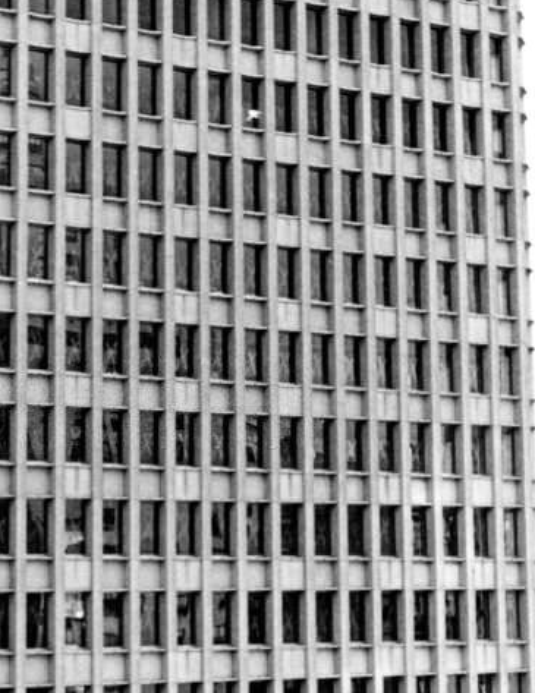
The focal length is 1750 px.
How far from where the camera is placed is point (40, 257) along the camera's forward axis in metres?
69.4

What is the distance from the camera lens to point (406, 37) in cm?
7873

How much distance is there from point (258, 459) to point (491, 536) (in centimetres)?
1227

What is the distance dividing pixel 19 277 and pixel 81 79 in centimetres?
890

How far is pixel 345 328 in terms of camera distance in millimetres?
75058

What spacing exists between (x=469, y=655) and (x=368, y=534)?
23.8 ft

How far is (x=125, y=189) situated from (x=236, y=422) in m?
10.6

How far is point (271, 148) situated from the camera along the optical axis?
244 feet

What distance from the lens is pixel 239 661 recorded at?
70.3 metres

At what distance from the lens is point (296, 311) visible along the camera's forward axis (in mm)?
74070

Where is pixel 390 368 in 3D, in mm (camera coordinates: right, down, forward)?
(5318, 961, 76136)

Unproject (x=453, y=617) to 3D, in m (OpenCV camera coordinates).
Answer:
(8.13, 11.86, 76.65)

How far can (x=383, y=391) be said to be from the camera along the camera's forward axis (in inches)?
2973

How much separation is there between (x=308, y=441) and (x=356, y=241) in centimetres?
917

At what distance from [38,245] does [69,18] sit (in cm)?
956

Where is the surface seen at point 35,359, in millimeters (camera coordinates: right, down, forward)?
(-9170, 517, 68821)

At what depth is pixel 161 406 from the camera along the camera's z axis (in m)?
70.6

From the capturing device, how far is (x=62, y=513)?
67.8m
